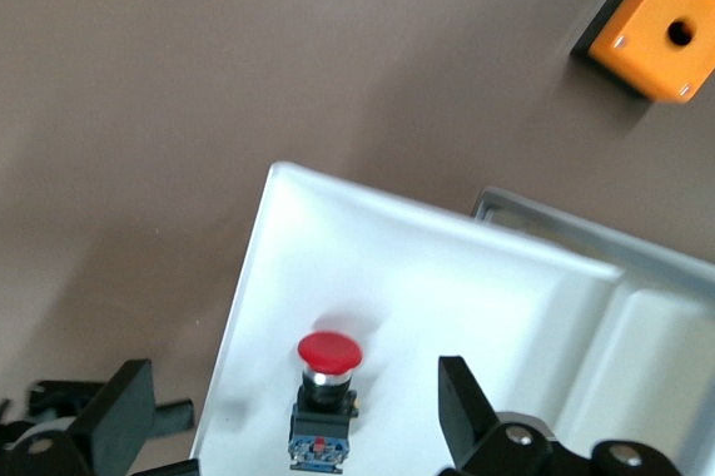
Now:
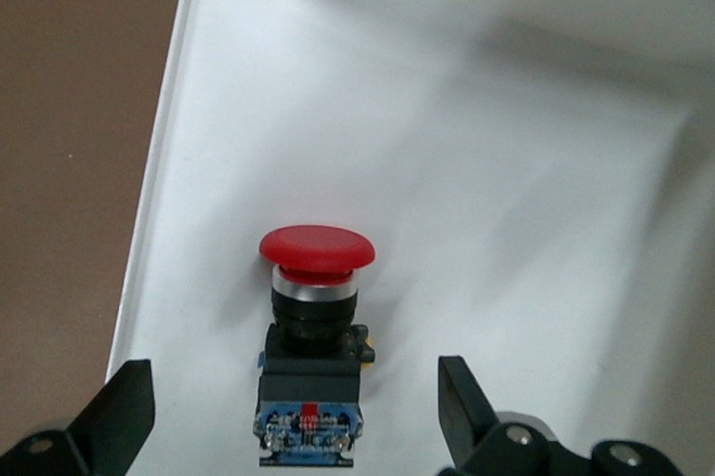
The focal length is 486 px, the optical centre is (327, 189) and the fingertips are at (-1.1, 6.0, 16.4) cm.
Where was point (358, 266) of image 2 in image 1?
[352, 365]
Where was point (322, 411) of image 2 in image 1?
[327, 442]
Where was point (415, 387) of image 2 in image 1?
[383, 428]
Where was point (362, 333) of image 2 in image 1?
[353, 396]
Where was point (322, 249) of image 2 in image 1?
[333, 355]
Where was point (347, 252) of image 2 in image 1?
[347, 357]
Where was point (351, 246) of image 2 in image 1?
[349, 353]
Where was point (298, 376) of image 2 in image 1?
[315, 422]
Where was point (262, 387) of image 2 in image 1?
[294, 426]
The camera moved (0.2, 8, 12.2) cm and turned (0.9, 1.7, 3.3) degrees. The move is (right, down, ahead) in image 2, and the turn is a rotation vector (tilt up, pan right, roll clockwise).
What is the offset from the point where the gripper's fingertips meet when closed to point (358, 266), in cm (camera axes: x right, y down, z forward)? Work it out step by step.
In image 1: (352, 365)
Lens distortion: small
With the camera's turn undone = (352, 365) rotated by (-0.9, -1.7, -3.3) degrees = (348, 372)
Disparity in y = 372 - 266 = 106 px
Pixels from centre = 372 - 189 = 183 px
Depth = (focal length · move down - pixels from centre · move ahead) / disparity = (486 · 8 - 183 · 12.2) / 106 = (3888 - 2232.6) / 106 = 1655.4 / 106 = 15.6 cm
Right of the camera = (x - centre x) · depth / focal length = (358 - 327) · 15.6 / 486 = 1.0 cm
Down from the camera = (y - centre y) · depth / focal length = (266 - 189) · 15.6 / 486 = 2.5 cm
Offset = (right, down, depth) - fingertips = (1.0, 2.5, 15.6) - (-1.1, 6.0, 16.4) = (2.1, -3.5, -0.8) cm
Between the fingers? no
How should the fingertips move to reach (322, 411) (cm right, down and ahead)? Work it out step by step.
In image 1: (327, 442)
Lens distortion: small
With the camera's turn undone = (327, 442) rotated by (-0.9, -1.7, -3.3) degrees = (327, 452)
Disparity in y = 452 - 411 = 41 px
Pixels from centre = 452 - 189 = 263 px
Depth = (focal length · move down - pixels from centre · move ahead) / disparity = (486 · 8 - 263 · 12.2) / 41 = (3888 - 3208.6) / 41 = 679.4 / 41 = 16.6 cm
Right of the camera = (x - centre x) · depth / focal length = (322 - 327) · 16.6 / 486 = -0.2 cm
Down from the camera = (y - centre y) · depth / focal length = (411 - 189) · 16.6 / 486 = 7.6 cm
Offset = (right, down, depth) - fingertips = (-0.2, 7.6, 16.6) - (-1.1, 6.0, 16.4) = (0.9, 1.6, 0.2) cm
Between the fingers? maybe
